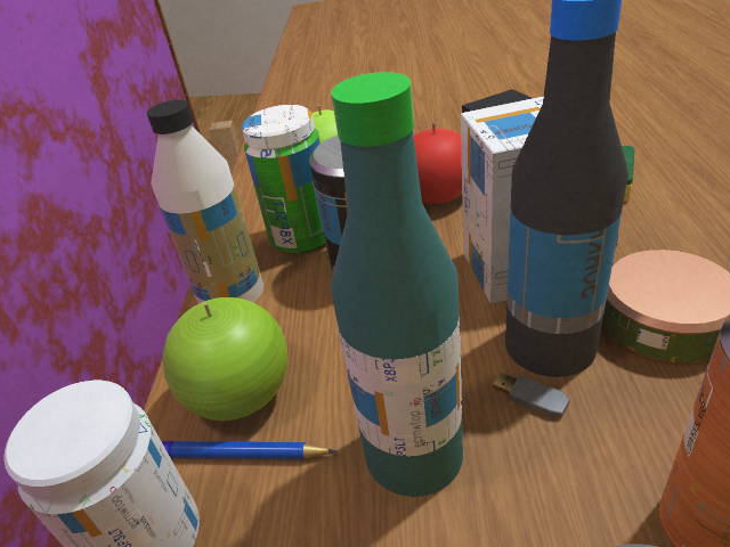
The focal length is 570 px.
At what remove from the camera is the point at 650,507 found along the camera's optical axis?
0.315m

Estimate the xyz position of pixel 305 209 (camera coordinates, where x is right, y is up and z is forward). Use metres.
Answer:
(-0.053, 0.057, 0.505)

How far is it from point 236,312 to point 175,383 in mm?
59

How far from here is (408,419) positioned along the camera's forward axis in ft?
0.951

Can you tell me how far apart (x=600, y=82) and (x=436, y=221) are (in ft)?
0.905

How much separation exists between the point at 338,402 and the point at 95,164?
2.661ft

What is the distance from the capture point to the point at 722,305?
377mm

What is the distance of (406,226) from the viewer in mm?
237

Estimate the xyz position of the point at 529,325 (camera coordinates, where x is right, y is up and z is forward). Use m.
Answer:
(0.104, -0.033, 0.373)

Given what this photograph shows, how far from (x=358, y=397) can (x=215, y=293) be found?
0.700 feet

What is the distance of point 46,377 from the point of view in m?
0.800

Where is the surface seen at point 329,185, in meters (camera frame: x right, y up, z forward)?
(-0.028, 0.067, 0.436)

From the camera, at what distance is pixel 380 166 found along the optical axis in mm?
220

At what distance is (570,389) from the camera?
0.382 metres

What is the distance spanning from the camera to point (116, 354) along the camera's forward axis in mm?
1006

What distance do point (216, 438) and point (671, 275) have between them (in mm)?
328

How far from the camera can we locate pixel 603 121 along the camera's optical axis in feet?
0.972

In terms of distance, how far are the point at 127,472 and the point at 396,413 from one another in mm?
131
